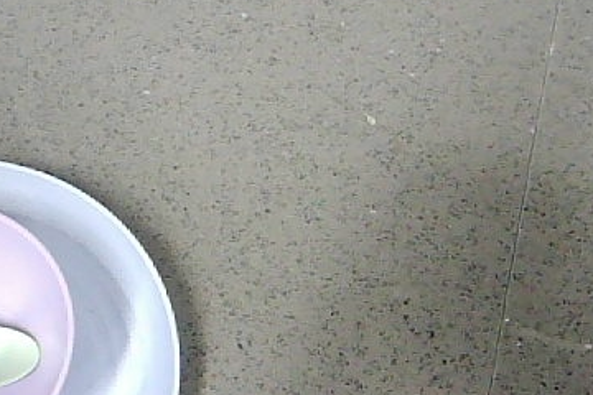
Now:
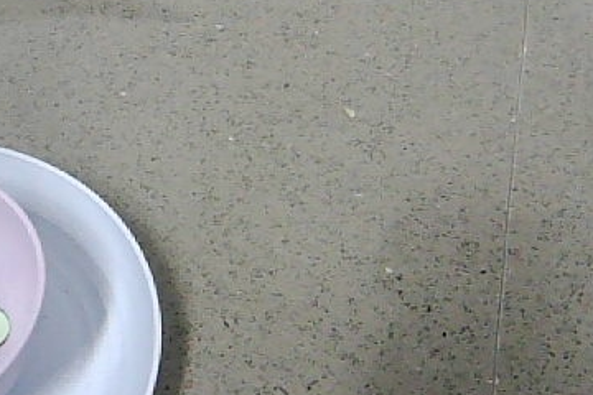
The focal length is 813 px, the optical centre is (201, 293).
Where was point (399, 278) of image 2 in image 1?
[406, 303]
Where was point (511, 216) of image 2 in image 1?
[520, 238]
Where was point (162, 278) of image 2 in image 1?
[181, 298]
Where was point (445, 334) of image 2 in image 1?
[445, 362]
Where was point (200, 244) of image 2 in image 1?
[218, 261]
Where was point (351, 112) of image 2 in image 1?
[372, 119]
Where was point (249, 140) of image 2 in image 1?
[269, 148]
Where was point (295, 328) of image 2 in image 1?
[305, 351]
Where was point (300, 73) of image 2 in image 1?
[323, 71]
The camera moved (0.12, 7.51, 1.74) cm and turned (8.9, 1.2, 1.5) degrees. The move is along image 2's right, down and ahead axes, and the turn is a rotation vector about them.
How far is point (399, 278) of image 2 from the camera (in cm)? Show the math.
Same point in image 1: (406, 303)
Lens distortion: small
Without the rotation = (406, 303) rotated by (-8.9, -1.2, -1.5) degrees = (392, 425)
Disparity in y = 425 - 278 = 147 px
Pixels from centre = 425 - 293 = 132 px
Depth = (focal length × move down - pixels from centre × move ahead) / disparity = (813 × 7.51 - 132 × 1.74) / 147 = (6105.63 - 229.68) / 147 = 5875.95 / 147 = 40.0 cm
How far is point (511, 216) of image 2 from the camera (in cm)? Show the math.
Same point in image 1: (520, 238)
Lens distortion: small
Without the rotation = (520, 238) rotated by (-8.9, -1.2, -1.5) degrees = (501, 356)
Disparity in y = 356 - 216 = 140 px
Pixels from centre = 356 - 293 = 63 px
Depth = (focal length × move down - pixels from centre × move ahead) / disparity = (813 × 7.51 - 63 × 1.74) / 140 = (6105.63 - 109.62) / 140 = 5996.01 / 140 = 42.8 cm
